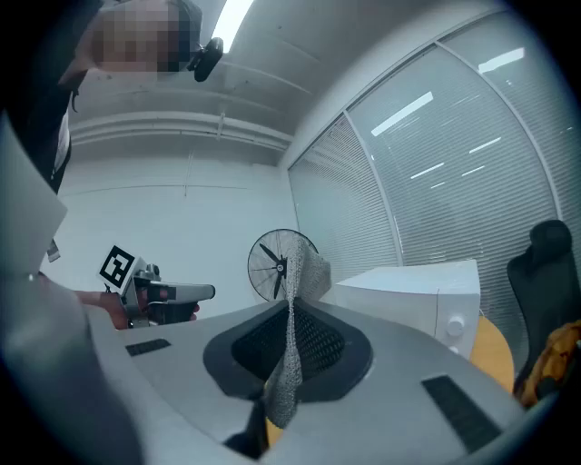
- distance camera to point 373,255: 95.4 centimetres
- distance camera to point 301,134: 157.3 centimetres
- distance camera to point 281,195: 190.4 centimetres
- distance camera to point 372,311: 34.1 centimetres
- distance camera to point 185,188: 135.0 centimetres
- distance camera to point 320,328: 7.2 centimetres
